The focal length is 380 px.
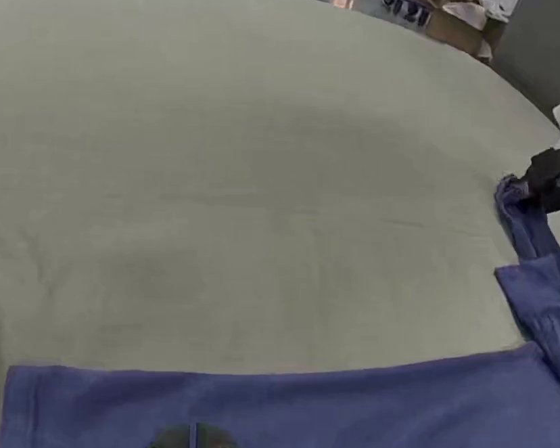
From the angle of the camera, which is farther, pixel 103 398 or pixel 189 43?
pixel 189 43

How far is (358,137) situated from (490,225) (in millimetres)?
171

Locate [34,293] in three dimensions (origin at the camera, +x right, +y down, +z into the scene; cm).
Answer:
(-13.3, 3.7, 17.7)

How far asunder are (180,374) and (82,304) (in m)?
0.066

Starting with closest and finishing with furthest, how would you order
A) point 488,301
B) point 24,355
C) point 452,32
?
point 24,355 → point 488,301 → point 452,32

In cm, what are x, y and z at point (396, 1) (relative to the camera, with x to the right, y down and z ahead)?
(176.9, -307.2, 478.5)

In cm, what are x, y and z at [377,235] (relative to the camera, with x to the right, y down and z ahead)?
(7.8, 0.8, 30.4)

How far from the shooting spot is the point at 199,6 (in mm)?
642

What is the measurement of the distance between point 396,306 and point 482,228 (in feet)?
0.598

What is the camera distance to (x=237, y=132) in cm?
34.6

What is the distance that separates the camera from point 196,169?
292 millimetres

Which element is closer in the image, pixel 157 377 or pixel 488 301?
pixel 157 377

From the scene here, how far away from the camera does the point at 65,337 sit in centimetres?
16.8

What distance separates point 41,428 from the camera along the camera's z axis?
133 mm

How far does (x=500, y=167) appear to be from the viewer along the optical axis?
1.699 feet

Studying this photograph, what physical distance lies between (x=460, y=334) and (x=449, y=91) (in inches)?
23.51

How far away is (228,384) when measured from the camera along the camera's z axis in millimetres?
182

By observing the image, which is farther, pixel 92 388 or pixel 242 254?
pixel 242 254

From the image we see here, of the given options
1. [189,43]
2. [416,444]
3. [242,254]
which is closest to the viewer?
[416,444]

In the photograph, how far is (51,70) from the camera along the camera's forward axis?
0.348 meters

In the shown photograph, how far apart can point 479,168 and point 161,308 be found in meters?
0.451

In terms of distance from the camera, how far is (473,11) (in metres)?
3.732

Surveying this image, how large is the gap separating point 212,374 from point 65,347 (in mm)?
77
